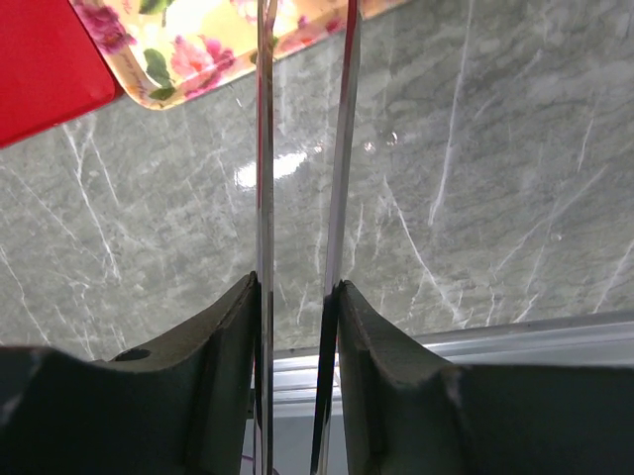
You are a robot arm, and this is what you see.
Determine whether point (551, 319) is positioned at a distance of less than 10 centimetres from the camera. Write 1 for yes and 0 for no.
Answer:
0
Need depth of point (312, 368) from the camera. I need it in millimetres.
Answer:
384 millimetres
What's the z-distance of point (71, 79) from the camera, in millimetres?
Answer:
269 millimetres
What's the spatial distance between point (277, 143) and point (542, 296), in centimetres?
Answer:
22.2 centimetres
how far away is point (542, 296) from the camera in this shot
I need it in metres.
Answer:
0.285 metres
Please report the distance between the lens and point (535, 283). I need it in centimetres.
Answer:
28.1 centimetres
